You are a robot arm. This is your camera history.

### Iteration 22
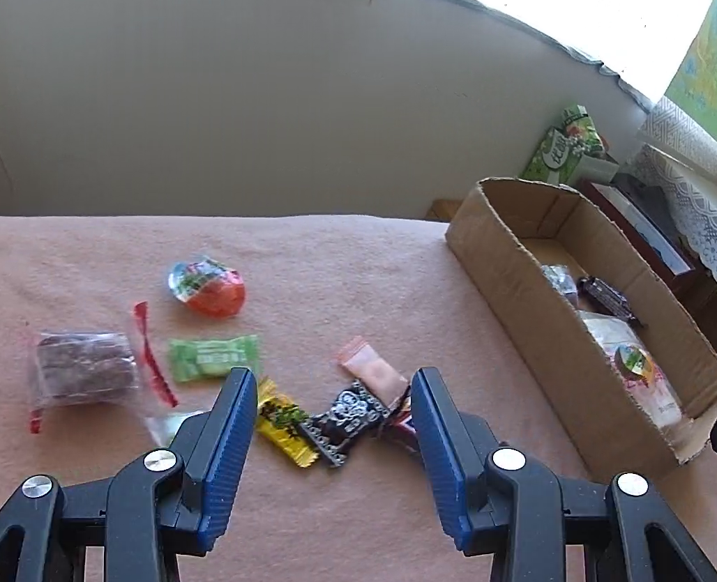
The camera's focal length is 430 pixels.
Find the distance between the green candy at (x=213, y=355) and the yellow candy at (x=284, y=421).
Measured in 3D, the distance from the green candy at (x=213, y=355) to the yellow candy at (x=284, y=421) is 0.052 metres.
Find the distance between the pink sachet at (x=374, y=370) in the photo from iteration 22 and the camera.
The pink sachet at (x=374, y=370) in the photo from iteration 22 appears at a camera distance of 0.244 metres.

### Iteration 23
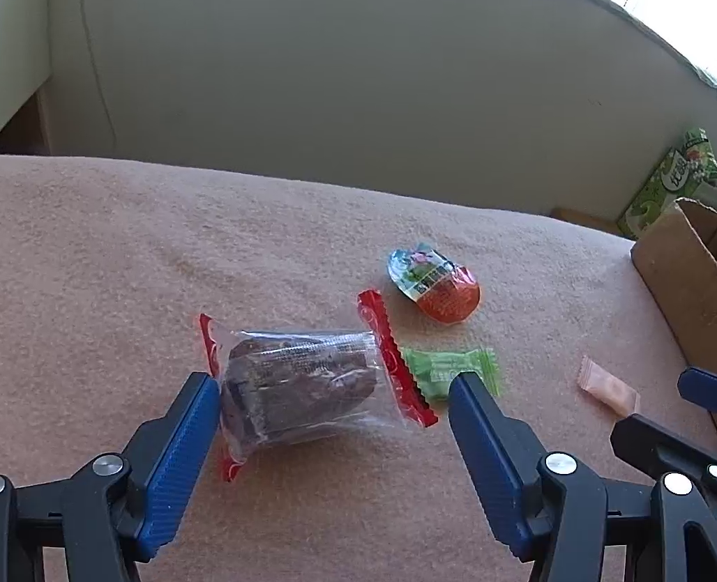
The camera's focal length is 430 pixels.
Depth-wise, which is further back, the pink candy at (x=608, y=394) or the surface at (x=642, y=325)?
In this photo, of the pink candy at (x=608, y=394) and the surface at (x=642, y=325), the more distant one is the surface at (x=642, y=325).

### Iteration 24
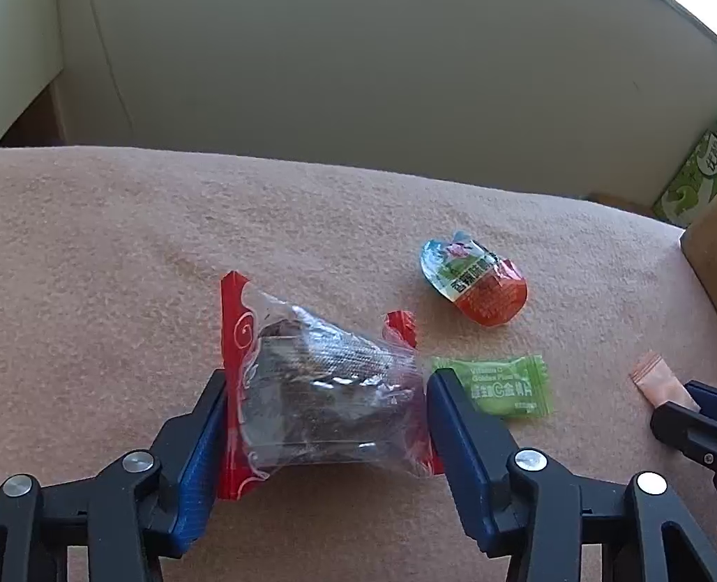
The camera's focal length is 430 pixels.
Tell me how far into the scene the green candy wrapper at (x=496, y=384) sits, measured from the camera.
The green candy wrapper at (x=496, y=384) appears at a camera distance of 0.146 metres.
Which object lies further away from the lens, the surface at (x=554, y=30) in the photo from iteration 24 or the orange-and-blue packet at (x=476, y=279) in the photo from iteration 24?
Of the surface at (x=554, y=30) in the photo from iteration 24 and the orange-and-blue packet at (x=476, y=279) in the photo from iteration 24, the one farther from the camera is the surface at (x=554, y=30) in the photo from iteration 24.
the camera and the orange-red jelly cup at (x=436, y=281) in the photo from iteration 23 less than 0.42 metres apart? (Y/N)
Y
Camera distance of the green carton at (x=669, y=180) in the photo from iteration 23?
Along the camera's viewing axis, the green carton at (x=669, y=180) in the photo from iteration 23 is 0.749 metres out.
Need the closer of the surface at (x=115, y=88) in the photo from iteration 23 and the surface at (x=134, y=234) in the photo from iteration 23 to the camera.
Of the surface at (x=115, y=88) in the photo from iteration 23 and the surface at (x=134, y=234) in the photo from iteration 23, the one in front from the camera's view is the surface at (x=134, y=234) in the photo from iteration 23.
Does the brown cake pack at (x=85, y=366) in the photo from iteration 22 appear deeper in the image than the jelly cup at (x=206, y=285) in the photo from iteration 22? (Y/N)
N
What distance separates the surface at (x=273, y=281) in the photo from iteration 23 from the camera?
The surface at (x=273, y=281) in the photo from iteration 23 lies at roughly 0.184 metres from the camera.
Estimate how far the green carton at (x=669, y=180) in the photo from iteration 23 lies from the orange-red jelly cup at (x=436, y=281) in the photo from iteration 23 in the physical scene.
A string stretched from the orange-red jelly cup at (x=436, y=281) in the photo from iteration 23 to the green carton at (x=669, y=180) in the photo from iteration 23 would measure 0.895 metres.
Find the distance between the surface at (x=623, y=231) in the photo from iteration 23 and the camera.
From where the picture was taken, the surface at (x=623, y=231) in the photo from iteration 23 is about 0.889 metres away.
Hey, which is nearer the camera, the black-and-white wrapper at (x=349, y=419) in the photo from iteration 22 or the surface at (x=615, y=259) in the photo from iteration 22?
In the comparison between the black-and-white wrapper at (x=349, y=419) in the photo from iteration 22 and the surface at (x=615, y=259) in the photo from iteration 22, the closer to the camera is the black-and-white wrapper at (x=349, y=419) in the photo from iteration 22.
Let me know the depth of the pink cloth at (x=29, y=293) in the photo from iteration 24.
The pink cloth at (x=29, y=293) in the photo from iteration 24 lies at roughly 0.125 metres from the camera.
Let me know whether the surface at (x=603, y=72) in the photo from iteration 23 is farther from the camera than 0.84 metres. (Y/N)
N
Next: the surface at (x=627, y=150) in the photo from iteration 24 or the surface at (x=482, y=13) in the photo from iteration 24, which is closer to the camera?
For the surface at (x=627, y=150) in the photo from iteration 24 versus the surface at (x=482, y=13) in the photo from iteration 24, closer to the camera is the surface at (x=482, y=13) in the photo from iteration 24.
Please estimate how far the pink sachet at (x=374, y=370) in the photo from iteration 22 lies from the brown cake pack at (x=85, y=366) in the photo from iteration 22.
The pink sachet at (x=374, y=370) in the photo from iteration 22 and the brown cake pack at (x=85, y=366) in the photo from iteration 22 are 0.155 metres apart.
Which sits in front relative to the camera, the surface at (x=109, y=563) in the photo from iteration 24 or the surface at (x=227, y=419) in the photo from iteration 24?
In the depth comparison of the surface at (x=109, y=563) in the photo from iteration 24 and the surface at (x=227, y=419) in the photo from iteration 24, the closer one is the surface at (x=109, y=563) in the photo from iteration 24.
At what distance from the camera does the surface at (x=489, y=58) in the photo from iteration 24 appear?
Relative to the camera, the surface at (x=489, y=58) in the photo from iteration 24 sits at a depth of 0.535 metres.
